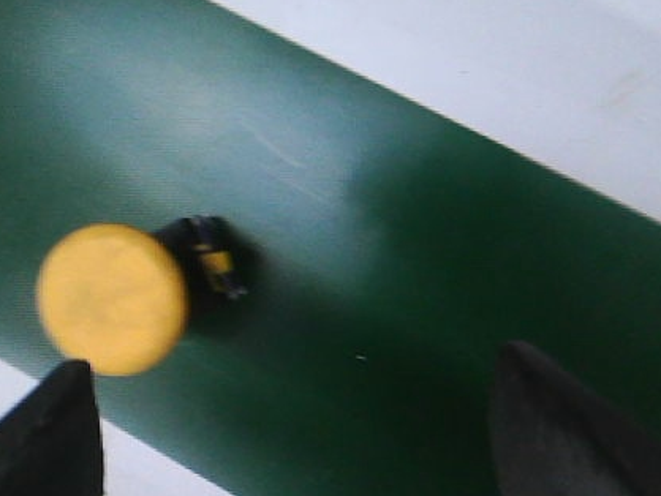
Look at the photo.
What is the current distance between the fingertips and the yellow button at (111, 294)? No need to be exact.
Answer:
Measured from the fingertips, the yellow button at (111, 294) is 4 inches away.
